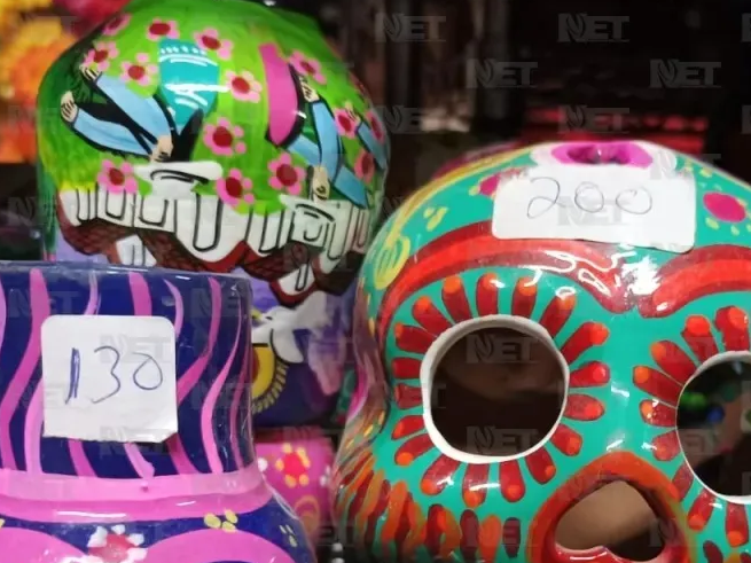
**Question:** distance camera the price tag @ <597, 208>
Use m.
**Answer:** Close to 0.404 metres.

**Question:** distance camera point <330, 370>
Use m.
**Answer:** Close to 0.501 metres.

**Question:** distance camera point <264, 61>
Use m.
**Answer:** Close to 0.465 metres.

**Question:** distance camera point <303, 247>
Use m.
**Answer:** Close to 0.474 metres.

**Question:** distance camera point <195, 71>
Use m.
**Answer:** Close to 0.454 metres.

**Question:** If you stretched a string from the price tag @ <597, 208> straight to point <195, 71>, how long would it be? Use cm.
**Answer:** I'd say 12.8 centimetres.

